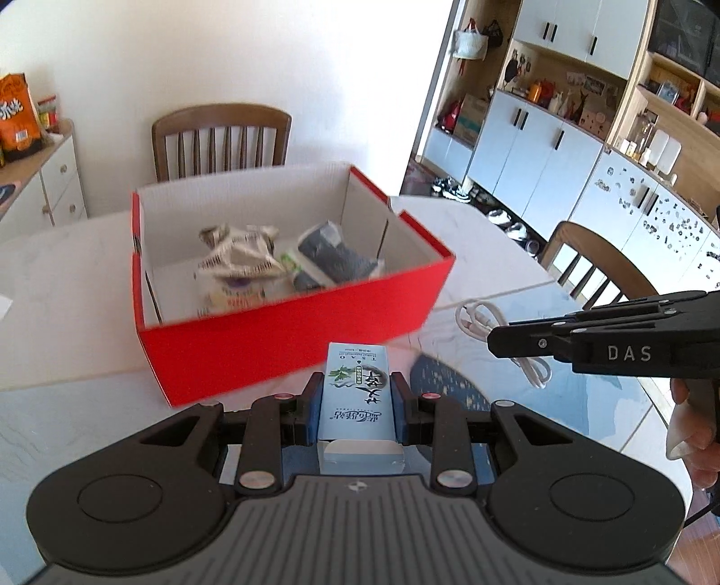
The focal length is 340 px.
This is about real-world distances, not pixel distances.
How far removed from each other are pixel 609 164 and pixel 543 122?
0.562 m

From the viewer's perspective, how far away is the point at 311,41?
84.6cm

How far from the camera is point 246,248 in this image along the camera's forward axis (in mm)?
302

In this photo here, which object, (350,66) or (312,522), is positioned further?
(350,66)

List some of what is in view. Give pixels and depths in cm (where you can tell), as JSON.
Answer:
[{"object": "red cardboard box", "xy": [293, 333], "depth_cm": 26.1}, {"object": "dark pouch", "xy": [333, 257], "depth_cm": 35.1}, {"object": "crumpled wrapper", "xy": [239, 261], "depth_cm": 30.1}, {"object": "cable", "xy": [477, 317]}, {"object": "light blue carton", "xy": [356, 405], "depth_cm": 12.6}]

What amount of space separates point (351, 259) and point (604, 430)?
38.0 cm

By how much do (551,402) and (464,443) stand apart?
350mm

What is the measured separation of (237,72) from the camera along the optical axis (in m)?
0.832

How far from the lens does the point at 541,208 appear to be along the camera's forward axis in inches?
78.85

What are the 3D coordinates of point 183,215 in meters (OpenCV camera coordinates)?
(-0.201, -0.097, 0.346)

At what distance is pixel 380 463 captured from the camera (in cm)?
10.9

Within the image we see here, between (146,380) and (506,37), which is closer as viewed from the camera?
(146,380)

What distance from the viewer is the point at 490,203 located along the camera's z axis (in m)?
2.494

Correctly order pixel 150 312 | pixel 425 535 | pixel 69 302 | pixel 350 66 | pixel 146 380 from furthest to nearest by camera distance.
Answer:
pixel 350 66 → pixel 69 302 → pixel 146 380 → pixel 150 312 → pixel 425 535

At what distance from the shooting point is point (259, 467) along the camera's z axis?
6.3cm

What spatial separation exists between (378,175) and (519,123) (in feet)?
4.665

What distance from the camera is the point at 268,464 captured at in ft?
0.211

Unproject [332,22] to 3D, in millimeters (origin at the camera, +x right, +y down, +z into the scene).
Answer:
(-77, -895, 817)
